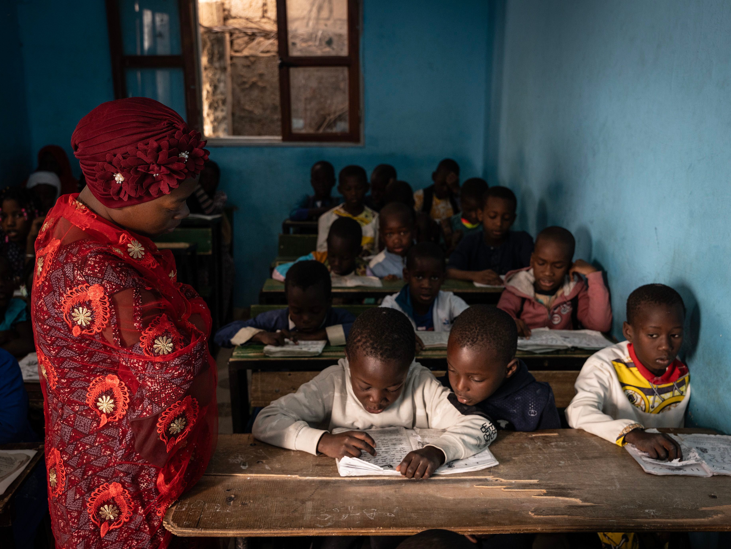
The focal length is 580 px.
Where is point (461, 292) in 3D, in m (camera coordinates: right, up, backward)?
(0.55, -0.10, -3.29)

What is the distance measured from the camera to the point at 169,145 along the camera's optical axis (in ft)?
3.68

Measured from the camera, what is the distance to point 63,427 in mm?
1192

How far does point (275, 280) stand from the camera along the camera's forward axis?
356 cm

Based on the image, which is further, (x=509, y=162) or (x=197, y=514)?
(x=509, y=162)

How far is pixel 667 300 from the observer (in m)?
1.91

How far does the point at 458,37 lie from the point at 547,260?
3.87m

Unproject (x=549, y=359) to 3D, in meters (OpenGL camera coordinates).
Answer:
(0.77, -0.35, -2.38)

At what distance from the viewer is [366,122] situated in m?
6.02

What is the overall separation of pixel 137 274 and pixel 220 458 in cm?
62

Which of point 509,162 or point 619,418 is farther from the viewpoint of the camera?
point 509,162

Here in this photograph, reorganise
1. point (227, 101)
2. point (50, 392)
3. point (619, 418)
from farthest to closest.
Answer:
point (227, 101), point (619, 418), point (50, 392)

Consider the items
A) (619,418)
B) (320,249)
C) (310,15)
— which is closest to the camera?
(619,418)

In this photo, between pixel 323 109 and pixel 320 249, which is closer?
pixel 320 249

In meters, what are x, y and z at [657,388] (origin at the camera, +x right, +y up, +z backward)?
(1.02, -0.40, -2.00)

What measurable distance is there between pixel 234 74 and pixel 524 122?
4.03m

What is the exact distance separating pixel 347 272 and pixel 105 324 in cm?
257

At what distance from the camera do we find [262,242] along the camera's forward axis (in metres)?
6.27

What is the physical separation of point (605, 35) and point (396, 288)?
1710mm

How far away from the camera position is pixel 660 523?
1.28 m

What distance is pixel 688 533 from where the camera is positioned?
75.4 inches

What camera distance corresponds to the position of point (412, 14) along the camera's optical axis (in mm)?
5826

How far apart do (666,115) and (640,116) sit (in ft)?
0.75
